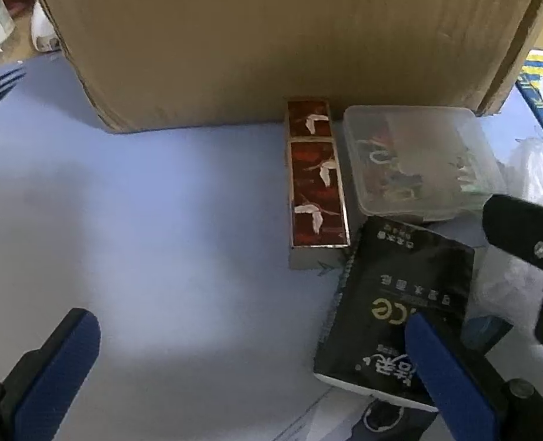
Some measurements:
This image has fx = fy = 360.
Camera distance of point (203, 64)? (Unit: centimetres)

About 13.7 cm from the camera.

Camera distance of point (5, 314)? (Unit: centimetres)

About 13.4 cm from the camera.

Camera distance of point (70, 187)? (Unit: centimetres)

About 16.5 cm from the camera.

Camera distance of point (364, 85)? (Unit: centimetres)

About 15.2 cm from the camera.

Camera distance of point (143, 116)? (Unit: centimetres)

About 16.5 cm from the camera.

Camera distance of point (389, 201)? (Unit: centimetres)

About 13.6 cm from the camera.

